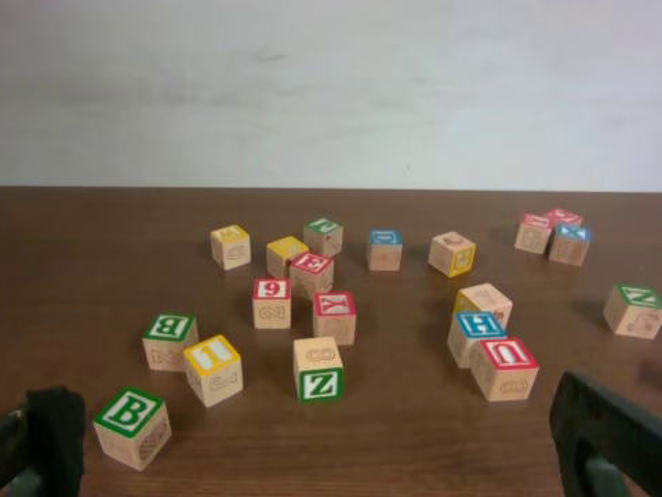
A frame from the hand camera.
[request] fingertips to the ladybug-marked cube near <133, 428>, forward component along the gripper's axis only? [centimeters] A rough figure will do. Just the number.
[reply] 11
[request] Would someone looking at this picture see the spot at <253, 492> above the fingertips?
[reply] Nope
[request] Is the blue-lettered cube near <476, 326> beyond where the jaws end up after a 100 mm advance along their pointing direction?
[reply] Yep
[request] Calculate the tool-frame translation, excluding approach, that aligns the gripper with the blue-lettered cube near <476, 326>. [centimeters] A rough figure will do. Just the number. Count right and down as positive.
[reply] 13, 12
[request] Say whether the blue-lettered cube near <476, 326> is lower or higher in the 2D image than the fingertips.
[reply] Higher
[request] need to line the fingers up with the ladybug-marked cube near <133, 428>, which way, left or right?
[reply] left
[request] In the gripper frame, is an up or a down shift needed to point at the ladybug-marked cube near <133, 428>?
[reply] down
